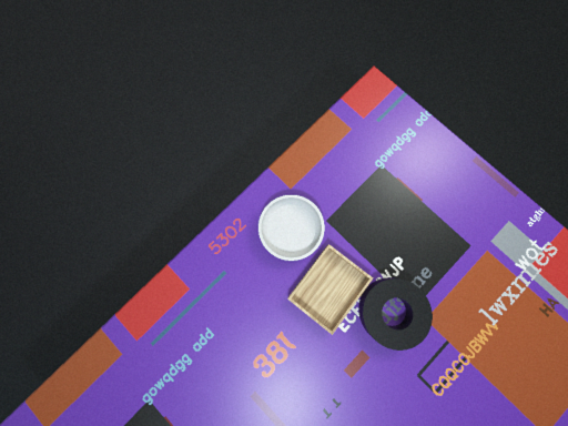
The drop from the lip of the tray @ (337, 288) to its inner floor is 0.5 inches.
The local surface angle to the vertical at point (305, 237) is 89 deg.
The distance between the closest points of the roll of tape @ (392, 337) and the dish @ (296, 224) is 2.8 inches.
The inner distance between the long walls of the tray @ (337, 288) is 2.1 inches.
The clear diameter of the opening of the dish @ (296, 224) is 2.6 inches.
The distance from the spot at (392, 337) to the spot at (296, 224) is 6.0 inches.
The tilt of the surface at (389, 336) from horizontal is 0 deg.
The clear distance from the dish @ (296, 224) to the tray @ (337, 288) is 0.3 inches.
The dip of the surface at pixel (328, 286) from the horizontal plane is 0 deg.
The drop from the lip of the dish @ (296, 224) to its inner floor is 0.5 inches.
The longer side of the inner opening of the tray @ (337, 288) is 2.7 inches.
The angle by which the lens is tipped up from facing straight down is 9 deg.
